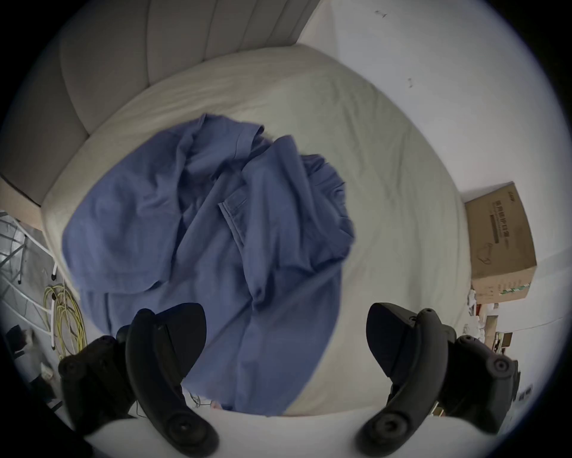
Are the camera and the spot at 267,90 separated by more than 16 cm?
Yes.
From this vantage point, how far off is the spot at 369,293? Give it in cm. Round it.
23
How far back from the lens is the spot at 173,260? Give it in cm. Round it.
15
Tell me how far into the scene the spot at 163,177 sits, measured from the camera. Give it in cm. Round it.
15
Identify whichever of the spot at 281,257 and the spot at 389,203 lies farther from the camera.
spot at 389,203
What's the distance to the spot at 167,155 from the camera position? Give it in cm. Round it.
16
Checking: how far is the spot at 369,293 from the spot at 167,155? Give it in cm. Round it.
34
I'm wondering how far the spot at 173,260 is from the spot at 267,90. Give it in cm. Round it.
36
